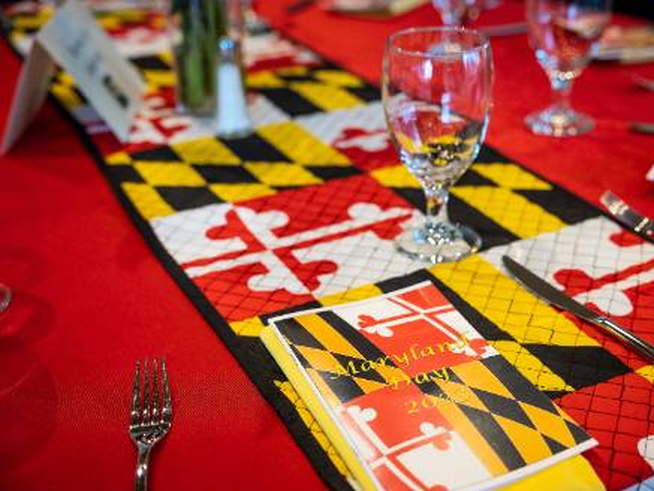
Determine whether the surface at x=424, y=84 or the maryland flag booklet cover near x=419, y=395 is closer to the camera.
The maryland flag booklet cover near x=419, y=395.
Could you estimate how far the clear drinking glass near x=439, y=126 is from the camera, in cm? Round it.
91 centimeters.
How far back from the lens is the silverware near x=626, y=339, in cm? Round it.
81 centimeters.
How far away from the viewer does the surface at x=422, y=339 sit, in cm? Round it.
81 centimeters.
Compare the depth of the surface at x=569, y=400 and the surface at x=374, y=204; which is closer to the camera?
The surface at x=569, y=400.
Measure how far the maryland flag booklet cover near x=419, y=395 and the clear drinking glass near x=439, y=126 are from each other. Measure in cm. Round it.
23 centimeters.
